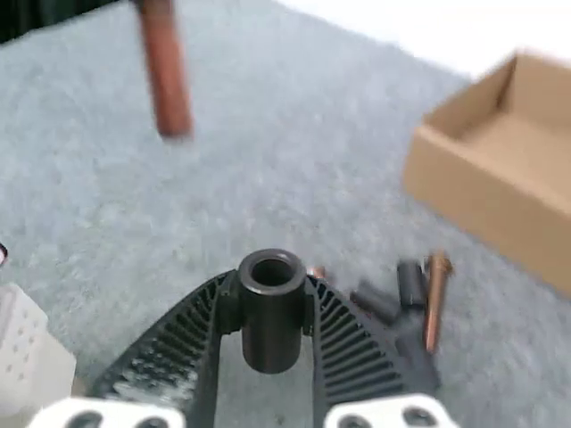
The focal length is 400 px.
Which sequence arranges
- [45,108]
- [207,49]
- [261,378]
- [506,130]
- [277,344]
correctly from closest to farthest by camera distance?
[277,344], [261,378], [506,130], [45,108], [207,49]

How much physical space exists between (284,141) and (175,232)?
147 mm

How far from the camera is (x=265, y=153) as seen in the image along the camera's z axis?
0.398 m

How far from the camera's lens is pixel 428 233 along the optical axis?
0.336 meters

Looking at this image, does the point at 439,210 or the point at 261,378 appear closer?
the point at 261,378

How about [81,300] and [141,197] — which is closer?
[81,300]

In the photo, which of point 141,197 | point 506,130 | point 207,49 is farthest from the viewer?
point 207,49

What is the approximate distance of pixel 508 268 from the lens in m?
0.313

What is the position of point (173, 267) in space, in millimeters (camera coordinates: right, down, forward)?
(-93, 41, 312)

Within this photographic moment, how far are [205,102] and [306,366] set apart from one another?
1.032 feet

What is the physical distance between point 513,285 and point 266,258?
0.827ft

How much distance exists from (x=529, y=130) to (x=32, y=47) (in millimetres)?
626

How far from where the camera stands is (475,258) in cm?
31.9

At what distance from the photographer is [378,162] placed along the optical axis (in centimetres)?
39.1

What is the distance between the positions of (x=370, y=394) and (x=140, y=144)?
384mm

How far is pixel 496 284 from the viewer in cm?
30.4

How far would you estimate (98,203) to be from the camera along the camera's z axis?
357mm

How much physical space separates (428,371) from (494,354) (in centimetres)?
5.4

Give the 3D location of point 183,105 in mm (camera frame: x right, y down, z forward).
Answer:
(-25, -25, 93)

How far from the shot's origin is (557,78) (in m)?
0.387

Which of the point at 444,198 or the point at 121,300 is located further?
the point at 444,198

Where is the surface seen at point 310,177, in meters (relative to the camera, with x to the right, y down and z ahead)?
(0.016, -0.034, 0.376)

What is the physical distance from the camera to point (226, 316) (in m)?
0.117
